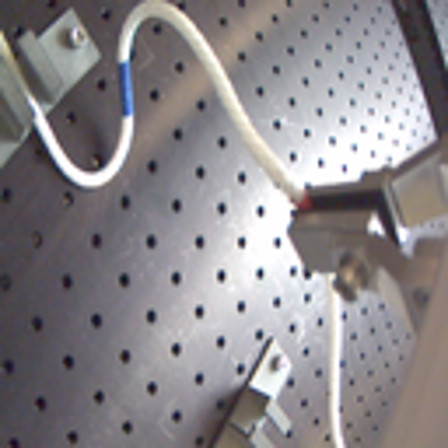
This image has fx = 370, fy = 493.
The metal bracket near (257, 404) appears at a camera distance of 0.256m.
